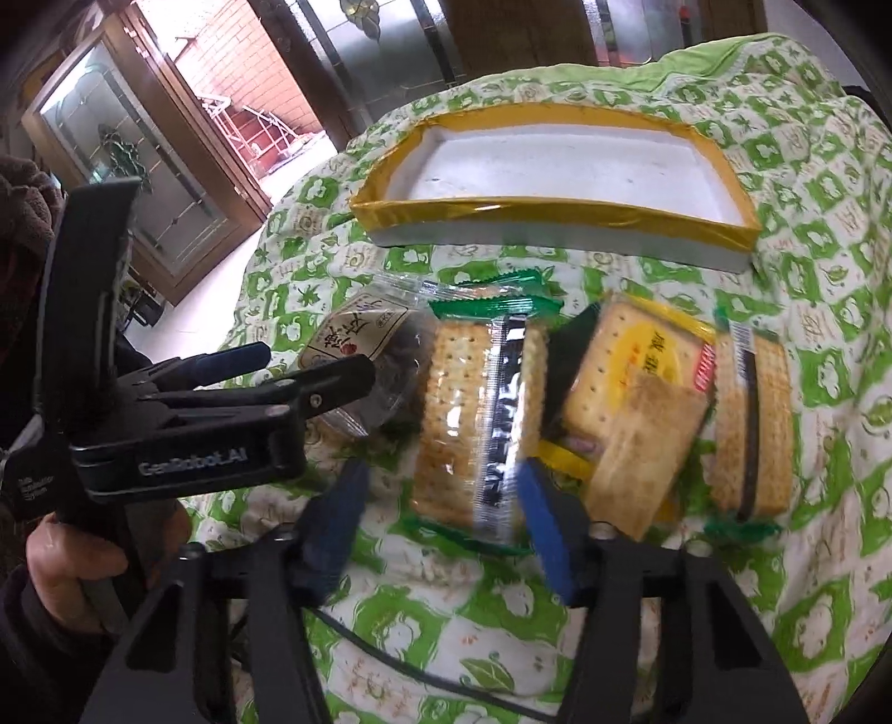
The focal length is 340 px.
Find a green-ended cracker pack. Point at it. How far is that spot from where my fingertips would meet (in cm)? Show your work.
Where the fingertips would meet: pixel (447, 468), depth ≈ 12.9 cm
Green-ended cracker pack: pixel (479, 422), depth ≈ 13.4 cm
Ahead = object depth − fingertip depth = 13.4 − 12.9 = 0.5 cm
Right of the fingertips ≈ 1.3 cm
Down from the fingertips ≈ -1.7 cm
Total distance = √(ahead² + right² + down²) = √(0.5² + 1.3² + (-1.7)²) = 2.2 cm
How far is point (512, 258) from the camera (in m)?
0.203
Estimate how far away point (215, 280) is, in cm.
156.2
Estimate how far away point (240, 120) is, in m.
2.558
